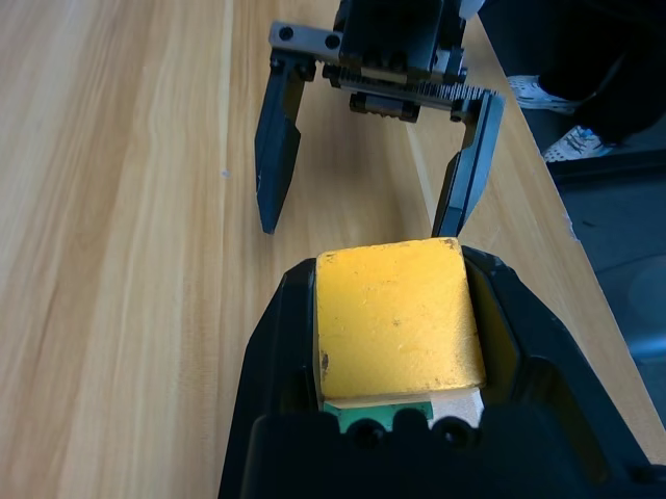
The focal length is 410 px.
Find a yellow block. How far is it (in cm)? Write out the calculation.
Pixel: (399, 317)
Edges: (385, 244), (403, 394)
Size in pixels = sqrt((403 - 385)**2 + (394 - 244)**2) = 151 px
Physical size ~ 4.1 cm
Distance = focal length * physical size / size in pixels = 410 * 4.1 / 151 = 11.1 cm
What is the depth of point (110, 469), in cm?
21.1
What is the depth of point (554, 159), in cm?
113.5
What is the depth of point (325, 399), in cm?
10.3
